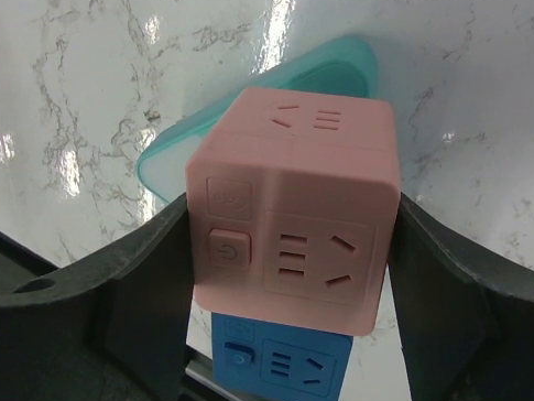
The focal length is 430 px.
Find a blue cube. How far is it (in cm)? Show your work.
Pixel: (292, 365)
Opposite edges: (214, 352), (344, 374)
Apparent size = √((344 − 214)² + (374 − 352)²) = 132 px
Actual size ≈ 5.4 cm
Distance from the camera = focal length × actual size ÷ apparent size = 430 × 5.4 ÷ 132 = 17.6 cm
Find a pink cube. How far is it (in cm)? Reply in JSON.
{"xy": [294, 186], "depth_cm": 11.5}
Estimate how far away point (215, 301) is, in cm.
13.4
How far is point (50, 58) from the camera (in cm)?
29.4
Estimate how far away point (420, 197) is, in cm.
22.5
